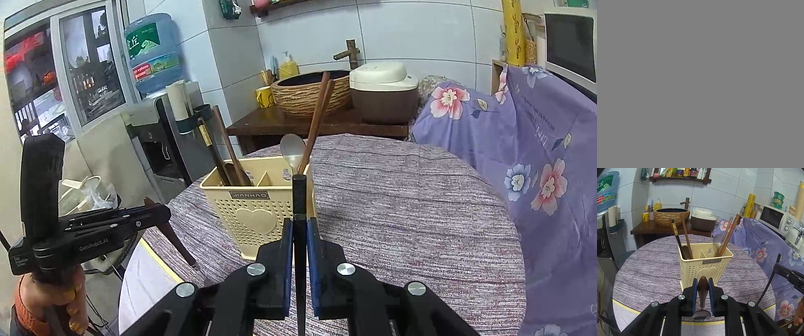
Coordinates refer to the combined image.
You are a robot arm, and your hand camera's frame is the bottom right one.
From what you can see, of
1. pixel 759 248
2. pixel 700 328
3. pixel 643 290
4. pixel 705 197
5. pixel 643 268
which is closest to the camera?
pixel 700 328

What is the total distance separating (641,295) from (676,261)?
22.2 centimetres

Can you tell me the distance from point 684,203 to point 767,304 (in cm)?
114.1

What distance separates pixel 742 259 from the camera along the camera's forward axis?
49.7cm

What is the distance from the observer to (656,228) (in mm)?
718

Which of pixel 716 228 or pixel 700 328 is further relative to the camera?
pixel 716 228

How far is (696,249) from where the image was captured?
0.263 meters

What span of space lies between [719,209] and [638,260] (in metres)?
1.150

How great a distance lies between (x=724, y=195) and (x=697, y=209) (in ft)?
1.956

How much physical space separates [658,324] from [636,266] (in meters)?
0.375

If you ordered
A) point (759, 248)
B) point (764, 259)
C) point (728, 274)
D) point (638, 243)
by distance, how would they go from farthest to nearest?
point (638, 243) → point (759, 248) → point (764, 259) → point (728, 274)

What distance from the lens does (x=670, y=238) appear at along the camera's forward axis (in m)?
0.578

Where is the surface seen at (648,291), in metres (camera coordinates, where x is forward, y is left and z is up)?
(0.249, 0.184, -0.134)

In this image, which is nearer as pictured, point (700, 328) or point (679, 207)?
point (700, 328)

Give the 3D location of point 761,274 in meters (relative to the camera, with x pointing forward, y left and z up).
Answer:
(0.411, -0.352, -0.124)

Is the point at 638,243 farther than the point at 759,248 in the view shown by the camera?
Yes

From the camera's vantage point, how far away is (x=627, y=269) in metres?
0.291

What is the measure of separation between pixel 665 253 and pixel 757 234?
89.4 centimetres

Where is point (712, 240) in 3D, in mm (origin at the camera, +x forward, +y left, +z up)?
(653, -90, 89)

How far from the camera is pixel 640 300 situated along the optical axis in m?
0.211

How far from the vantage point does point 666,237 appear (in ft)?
1.904

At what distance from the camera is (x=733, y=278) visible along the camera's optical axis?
36.5 cm

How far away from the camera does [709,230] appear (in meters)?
0.790
